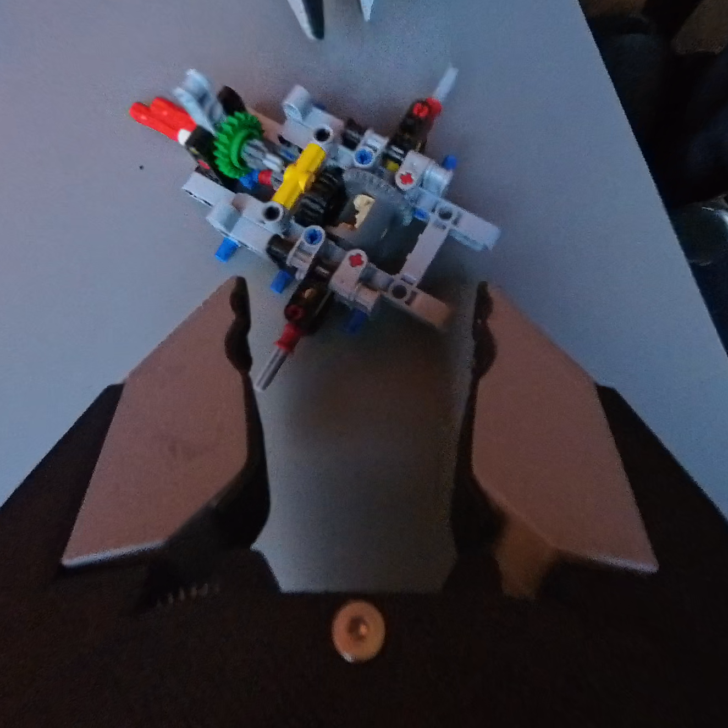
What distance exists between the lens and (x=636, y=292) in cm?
16.5

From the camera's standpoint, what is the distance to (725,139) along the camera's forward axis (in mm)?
198

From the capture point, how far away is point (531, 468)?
0.075m

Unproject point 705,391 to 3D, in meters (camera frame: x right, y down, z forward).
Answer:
(0.122, 0.009, 0.161)

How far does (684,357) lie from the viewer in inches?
6.38

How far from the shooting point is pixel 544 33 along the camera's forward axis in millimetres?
180

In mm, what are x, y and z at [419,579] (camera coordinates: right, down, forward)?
(18, 68, 151)

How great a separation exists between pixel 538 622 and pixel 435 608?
12 mm

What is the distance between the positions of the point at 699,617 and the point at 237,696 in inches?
2.17

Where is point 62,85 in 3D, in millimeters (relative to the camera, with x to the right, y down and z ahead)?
(-125, -116, 173)

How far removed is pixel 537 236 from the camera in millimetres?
168

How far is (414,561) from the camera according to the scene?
0.152 metres

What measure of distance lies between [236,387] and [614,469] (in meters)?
0.069

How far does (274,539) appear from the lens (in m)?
0.152

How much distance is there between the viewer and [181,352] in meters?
0.099

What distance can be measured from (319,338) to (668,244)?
14.0cm
